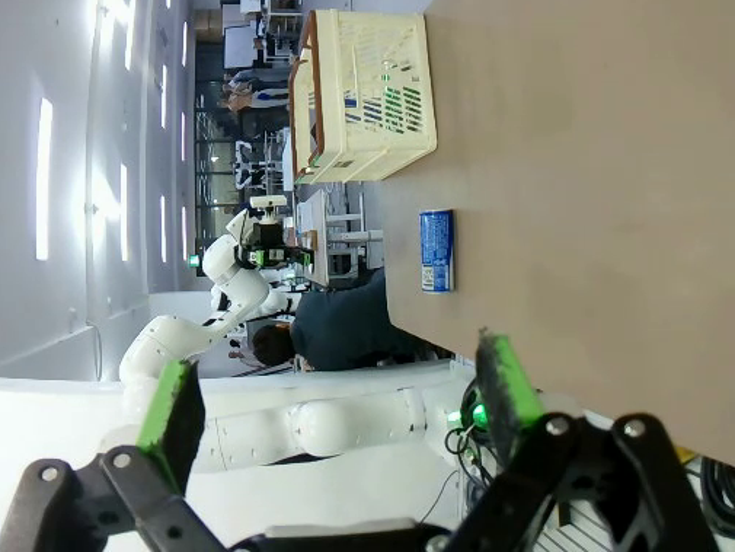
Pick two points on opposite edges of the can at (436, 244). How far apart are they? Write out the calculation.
Real size: about 13.1 cm
Endpoints: (436, 211), (436, 293)
Size in the image = 293 - 211 = 82 px
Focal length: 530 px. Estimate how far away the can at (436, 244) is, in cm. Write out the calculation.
Distance = focal length * real size / size in the image = 530 * 13.1 / 82 = 84.7 cm
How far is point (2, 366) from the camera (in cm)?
226.7
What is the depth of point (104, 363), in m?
3.62
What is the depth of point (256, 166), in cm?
513.1
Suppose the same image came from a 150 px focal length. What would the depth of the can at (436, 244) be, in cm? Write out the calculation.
Distance = focal length * real size / size in the image = 150 * 13.1 / 82 = 24.0 cm
